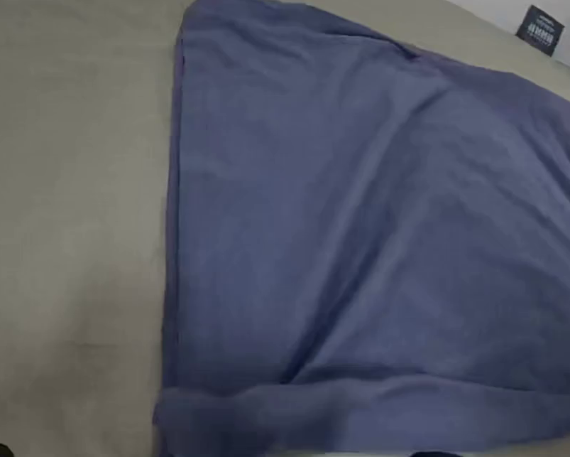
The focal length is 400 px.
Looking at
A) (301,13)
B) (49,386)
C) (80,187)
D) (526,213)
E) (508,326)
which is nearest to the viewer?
(49,386)

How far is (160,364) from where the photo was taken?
0.534 ft

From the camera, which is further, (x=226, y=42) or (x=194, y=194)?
(x=226, y=42)

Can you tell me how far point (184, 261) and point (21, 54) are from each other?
0.820ft

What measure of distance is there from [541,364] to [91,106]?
0.359m

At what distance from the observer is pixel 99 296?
0.565 feet

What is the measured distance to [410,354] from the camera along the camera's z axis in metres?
0.209

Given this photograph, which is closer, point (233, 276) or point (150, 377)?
point (150, 377)

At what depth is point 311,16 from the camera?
451 millimetres

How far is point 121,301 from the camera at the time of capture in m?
0.174

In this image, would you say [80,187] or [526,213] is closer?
[80,187]

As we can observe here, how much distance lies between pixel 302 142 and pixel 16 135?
197mm

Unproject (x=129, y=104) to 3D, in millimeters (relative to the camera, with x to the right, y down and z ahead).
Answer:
(-107, -91, 264)

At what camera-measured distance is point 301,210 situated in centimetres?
24.6

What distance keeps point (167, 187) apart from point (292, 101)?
0.471 feet

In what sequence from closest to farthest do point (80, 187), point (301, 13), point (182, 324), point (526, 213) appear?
1. point (182, 324)
2. point (80, 187)
3. point (526, 213)
4. point (301, 13)

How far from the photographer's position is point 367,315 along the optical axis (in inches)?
8.45

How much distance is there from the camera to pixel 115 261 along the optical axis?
186mm

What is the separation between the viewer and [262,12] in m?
0.418

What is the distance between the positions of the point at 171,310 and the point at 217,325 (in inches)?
0.91

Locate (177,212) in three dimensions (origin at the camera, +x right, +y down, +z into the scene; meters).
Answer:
(-0.059, -0.010, 0.217)

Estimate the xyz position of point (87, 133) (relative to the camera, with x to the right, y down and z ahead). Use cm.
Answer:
(-12.4, -6.4, 23.5)

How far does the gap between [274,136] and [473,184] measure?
0.591ft
